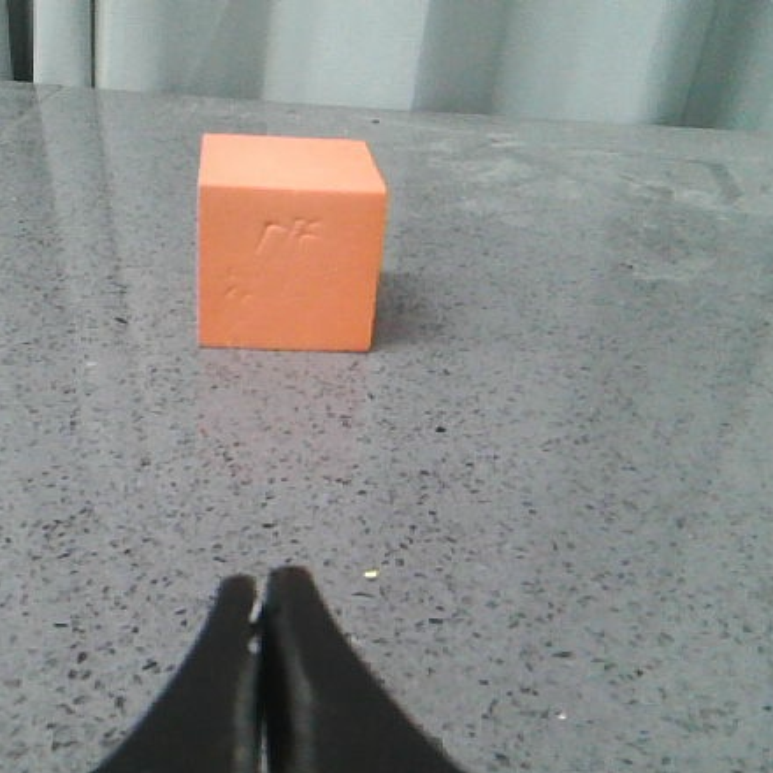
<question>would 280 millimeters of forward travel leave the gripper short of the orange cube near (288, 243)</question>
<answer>No.</answer>
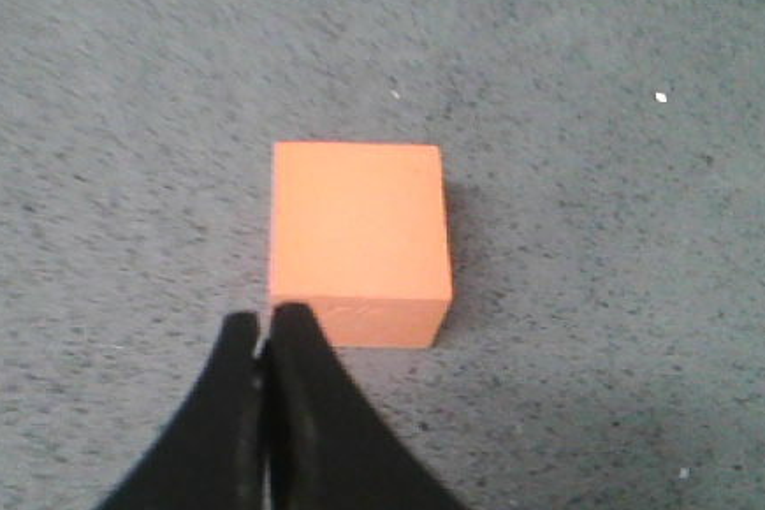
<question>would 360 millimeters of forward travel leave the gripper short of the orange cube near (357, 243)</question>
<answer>No.</answer>
